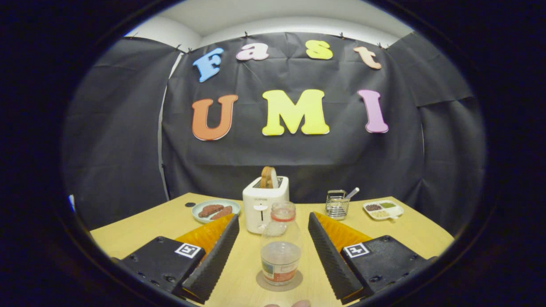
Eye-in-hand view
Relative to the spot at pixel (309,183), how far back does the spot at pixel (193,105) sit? roughly 18.4 centimetres
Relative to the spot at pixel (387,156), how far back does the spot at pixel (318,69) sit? roughly 11.3 centimetres
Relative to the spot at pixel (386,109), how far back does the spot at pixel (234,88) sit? roughly 19.5 centimetres
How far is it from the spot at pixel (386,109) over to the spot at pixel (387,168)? roughly 39.8 centimetres
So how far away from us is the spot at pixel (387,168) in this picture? roughly 62.5 centimetres
